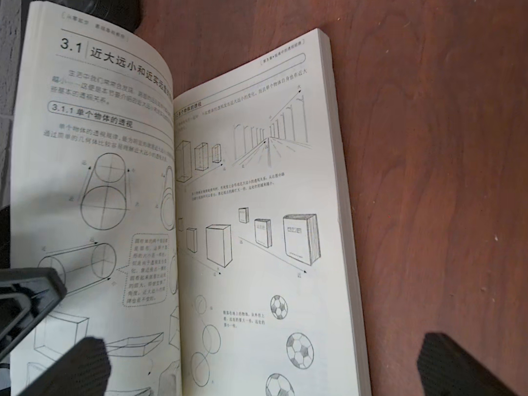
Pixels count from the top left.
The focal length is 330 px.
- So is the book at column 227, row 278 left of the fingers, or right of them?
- Left
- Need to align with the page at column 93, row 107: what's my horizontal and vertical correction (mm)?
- 117 millimetres left, 24 millimetres up
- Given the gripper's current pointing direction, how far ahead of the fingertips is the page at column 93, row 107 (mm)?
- 150 millimetres
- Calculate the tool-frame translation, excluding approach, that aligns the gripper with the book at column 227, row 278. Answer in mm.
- 34 millimetres left, 108 millimetres down
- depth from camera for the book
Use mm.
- 270 millimetres
